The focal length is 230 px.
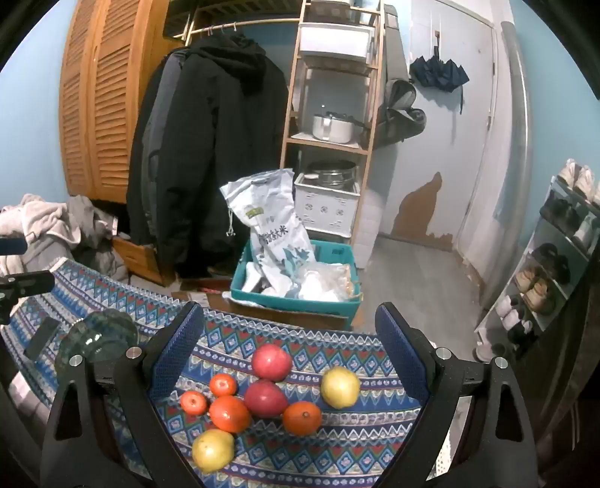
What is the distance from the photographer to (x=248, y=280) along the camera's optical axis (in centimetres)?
66.6

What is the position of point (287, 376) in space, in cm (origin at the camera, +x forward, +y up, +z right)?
(38.6, -25.2, -0.6)

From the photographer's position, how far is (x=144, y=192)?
24.94 inches

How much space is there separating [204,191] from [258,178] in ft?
0.58

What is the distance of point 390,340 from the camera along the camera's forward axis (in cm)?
9.1

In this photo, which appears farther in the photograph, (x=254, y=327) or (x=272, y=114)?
(x=272, y=114)

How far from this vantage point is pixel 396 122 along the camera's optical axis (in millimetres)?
641

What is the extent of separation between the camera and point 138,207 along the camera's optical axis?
67.1cm

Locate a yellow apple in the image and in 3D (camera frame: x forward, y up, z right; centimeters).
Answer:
(339, 387), at (32.2, -23.7, 8.2)

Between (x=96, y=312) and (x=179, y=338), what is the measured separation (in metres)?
0.51

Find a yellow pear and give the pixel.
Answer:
[213,449]

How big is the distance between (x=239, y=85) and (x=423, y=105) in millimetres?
1192

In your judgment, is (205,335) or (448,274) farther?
(448,274)

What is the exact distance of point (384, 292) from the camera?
1.13 meters

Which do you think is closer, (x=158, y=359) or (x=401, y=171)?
(x=158, y=359)

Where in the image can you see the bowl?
[99, 338]

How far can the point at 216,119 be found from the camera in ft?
1.89

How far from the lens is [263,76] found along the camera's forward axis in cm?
69.1

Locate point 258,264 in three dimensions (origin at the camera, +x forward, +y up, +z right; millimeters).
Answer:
(666, -63, -93)

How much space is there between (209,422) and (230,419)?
0.213 ft
